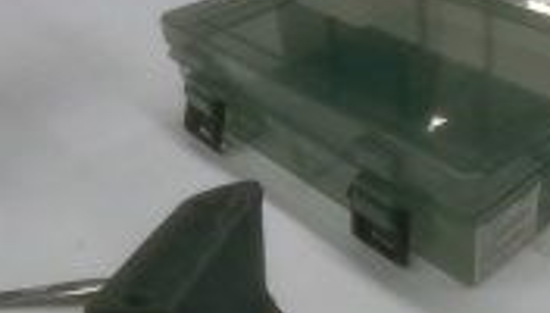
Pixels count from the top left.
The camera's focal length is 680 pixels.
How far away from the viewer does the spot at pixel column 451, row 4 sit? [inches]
The depth is 14 inches.
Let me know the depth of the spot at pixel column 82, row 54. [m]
It's 0.44 meters away.
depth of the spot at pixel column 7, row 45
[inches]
About 18 inches from the camera.
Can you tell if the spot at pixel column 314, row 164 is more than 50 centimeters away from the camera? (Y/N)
N
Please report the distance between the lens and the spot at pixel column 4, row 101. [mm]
Maybe 407 millimeters.
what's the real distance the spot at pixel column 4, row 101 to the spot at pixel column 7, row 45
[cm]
They're about 7 centimeters apart.
